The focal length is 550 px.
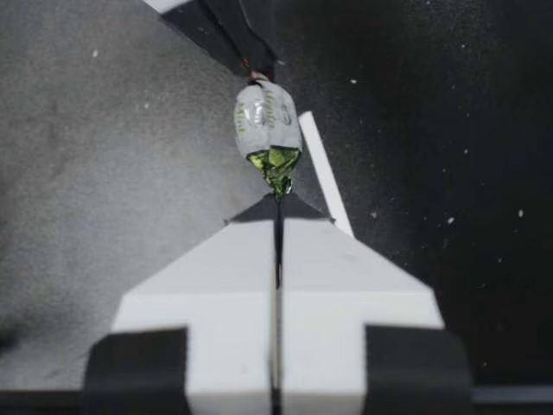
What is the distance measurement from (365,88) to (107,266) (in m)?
0.225

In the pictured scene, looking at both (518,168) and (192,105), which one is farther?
(192,105)

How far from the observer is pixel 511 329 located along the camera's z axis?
0.315m

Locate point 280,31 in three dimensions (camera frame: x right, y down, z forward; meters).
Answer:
(0.004, -0.125, 0.373)

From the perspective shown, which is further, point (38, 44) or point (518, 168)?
point (38, 44)

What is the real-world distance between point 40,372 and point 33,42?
0.262 metres

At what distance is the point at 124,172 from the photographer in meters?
0.408

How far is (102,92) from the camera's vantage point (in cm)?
41.9

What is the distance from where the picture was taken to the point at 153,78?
0.405m

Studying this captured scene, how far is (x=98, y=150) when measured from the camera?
0.417 metres

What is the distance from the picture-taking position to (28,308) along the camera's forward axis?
0.431m

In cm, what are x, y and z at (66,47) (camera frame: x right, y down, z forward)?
(-16.3, -13.2, 43.2)

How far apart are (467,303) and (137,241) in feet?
0.750

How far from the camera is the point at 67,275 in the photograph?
16.53 inches

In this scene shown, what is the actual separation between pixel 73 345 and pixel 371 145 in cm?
26.5

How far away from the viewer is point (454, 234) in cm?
32.8
